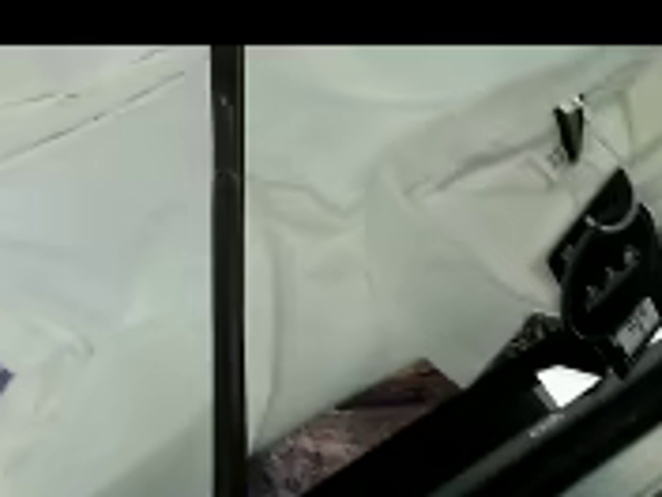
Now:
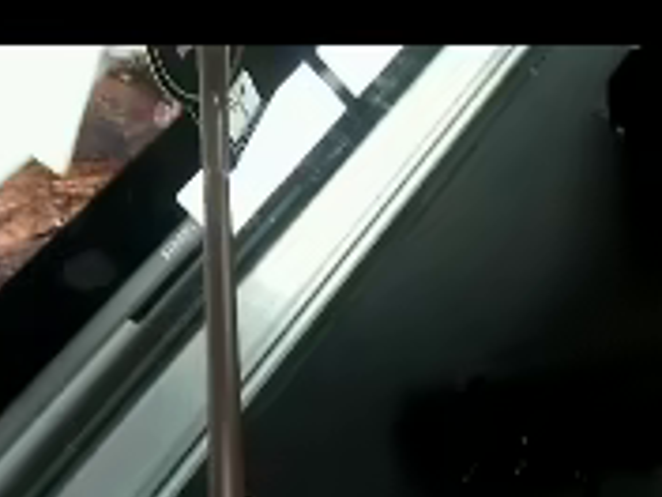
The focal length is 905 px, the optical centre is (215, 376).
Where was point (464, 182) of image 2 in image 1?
out of view
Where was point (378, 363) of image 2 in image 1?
out of view
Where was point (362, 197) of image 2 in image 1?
out of view
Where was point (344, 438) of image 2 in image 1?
out of view
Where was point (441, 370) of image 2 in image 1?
out of view
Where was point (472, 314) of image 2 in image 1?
out of view
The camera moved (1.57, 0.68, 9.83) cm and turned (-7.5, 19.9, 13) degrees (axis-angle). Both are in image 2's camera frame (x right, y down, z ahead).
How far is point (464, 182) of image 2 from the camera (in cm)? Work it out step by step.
Same point in image 1: out of view, so can't triangulate
Depth by eye ≈ 47.7 cm
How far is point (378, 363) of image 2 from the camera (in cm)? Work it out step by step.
Same point in image 1: out of view, so can't triangulate
Depth by eye ≈ 43.0 cm
